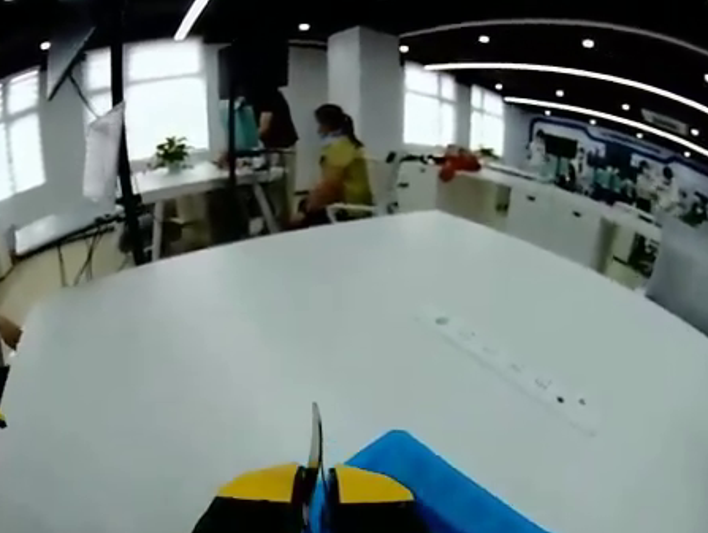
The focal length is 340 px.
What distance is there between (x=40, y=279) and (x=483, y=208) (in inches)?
182.33

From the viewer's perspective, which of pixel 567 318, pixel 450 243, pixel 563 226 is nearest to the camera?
pixel 567 318

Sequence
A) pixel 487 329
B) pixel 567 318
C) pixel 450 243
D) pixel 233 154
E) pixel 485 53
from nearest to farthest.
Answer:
pixel 487 329 < pixel 567 318 < pixel 450 243 < pixel 233 154 < pixel 485 53

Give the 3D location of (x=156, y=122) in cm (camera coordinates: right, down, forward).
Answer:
(-237.9, -187.6, 336.2)

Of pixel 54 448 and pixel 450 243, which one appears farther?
pixel 450 243

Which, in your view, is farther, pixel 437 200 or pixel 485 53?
pixel 485 53

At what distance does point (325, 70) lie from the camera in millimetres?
4228

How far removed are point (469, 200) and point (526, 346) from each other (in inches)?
117.70

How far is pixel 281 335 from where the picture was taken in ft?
1.323

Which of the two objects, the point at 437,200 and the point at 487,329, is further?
the point at 437,200

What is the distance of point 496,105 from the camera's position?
6.145m

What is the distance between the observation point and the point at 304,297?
1.639ft

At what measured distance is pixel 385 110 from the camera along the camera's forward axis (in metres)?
3.756

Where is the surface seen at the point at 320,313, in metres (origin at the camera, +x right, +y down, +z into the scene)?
(-0.046, 0.065, 0.460)

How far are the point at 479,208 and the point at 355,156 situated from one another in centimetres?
178.5

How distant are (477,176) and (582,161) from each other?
295.1 cm

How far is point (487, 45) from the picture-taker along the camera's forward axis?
145.29 inches

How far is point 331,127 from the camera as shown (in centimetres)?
210.2

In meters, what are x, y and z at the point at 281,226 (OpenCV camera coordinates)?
(-0.518, -0.295, 2.352)

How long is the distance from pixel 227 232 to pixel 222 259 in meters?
2.114

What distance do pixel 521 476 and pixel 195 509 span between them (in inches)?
10.65

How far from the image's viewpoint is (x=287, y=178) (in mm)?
2307

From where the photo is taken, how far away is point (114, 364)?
315 mm
